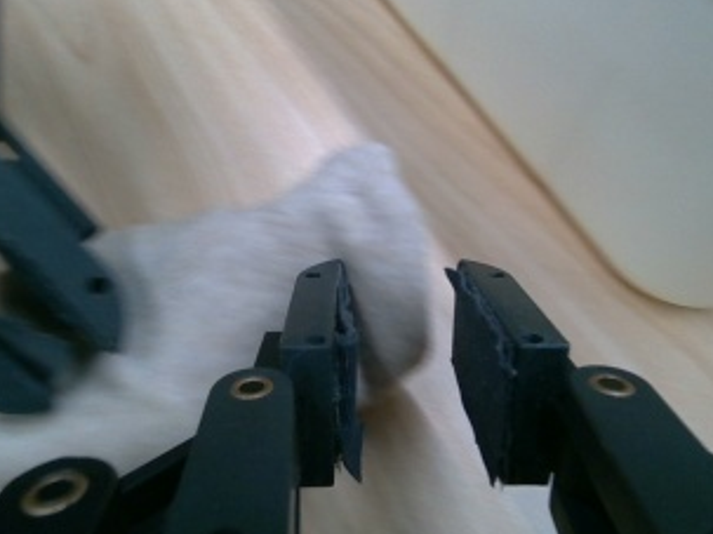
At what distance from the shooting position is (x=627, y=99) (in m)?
0.118

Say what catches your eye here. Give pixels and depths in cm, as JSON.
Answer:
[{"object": "cloth", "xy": [215, 278], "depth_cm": 9.4}]

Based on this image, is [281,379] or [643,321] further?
[643,321]

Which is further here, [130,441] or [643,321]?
[643,321]

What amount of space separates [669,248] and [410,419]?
0.077 metres

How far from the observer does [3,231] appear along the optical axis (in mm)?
78

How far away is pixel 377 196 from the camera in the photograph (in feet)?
0.316

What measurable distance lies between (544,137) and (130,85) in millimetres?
129

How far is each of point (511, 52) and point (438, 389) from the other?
0.317ft

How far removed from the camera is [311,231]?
0.097m

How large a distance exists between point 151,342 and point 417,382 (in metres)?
0.063

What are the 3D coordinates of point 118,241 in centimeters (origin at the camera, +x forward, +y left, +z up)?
(10.5, 4.9, 0.5)

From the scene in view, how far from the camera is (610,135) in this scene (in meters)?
0.126

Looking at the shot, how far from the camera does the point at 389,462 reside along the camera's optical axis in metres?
0.115

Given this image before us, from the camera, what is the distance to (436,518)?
0.110 meters

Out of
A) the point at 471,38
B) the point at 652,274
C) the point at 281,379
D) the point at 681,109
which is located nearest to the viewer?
the point at 281,379

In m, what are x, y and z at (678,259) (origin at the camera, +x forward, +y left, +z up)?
(0.126, -0.080, 0.002)

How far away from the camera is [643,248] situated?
13.2 centimetres
